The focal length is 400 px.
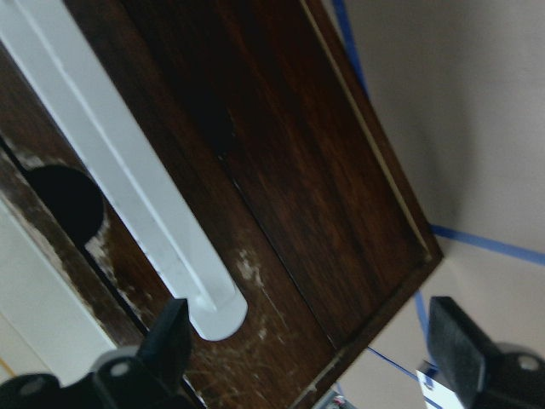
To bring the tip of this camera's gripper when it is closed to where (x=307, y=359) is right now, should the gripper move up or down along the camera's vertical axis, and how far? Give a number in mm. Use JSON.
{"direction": "down", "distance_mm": 54}

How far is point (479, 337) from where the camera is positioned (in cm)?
11.1

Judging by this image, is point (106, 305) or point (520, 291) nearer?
point (106, 305)

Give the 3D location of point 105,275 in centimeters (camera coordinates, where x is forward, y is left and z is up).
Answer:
(18.3, 8.0, -3.3)

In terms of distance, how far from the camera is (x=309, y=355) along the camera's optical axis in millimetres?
236

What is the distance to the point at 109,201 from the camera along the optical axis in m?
0.175

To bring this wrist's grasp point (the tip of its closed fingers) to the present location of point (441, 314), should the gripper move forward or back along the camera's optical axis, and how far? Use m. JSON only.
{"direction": "back", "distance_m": 0.028}

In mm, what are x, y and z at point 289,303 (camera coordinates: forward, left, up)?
(230, -6, -58)

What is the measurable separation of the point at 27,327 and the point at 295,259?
5.35 inches

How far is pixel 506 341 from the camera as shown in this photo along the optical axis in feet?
0.987

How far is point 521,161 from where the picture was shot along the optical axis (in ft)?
0.689

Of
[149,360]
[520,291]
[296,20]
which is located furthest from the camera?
[520,291]

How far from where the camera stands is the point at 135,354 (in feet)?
0.361

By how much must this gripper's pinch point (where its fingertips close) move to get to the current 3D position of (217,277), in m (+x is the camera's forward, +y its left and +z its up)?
(0.015, 0.038, 0.006)

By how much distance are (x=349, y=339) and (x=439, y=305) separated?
0.420 ft

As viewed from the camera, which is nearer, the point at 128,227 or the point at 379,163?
the point at 128,227

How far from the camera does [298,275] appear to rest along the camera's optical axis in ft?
0.765

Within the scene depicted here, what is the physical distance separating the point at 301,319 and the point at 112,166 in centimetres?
13.6

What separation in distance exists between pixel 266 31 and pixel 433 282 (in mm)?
233

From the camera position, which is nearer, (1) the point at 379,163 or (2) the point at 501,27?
(2) the point at 501,27

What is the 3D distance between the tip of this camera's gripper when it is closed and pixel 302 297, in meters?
0.078

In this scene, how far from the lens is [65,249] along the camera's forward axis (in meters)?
0.174

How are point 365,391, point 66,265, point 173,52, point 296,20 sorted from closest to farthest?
point 66,265, point 173,52, point 296,20, point 365,391

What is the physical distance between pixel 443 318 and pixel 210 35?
0.569ft

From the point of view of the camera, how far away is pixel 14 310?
174 millimetres

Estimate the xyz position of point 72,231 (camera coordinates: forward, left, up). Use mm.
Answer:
(177, 92, -13)
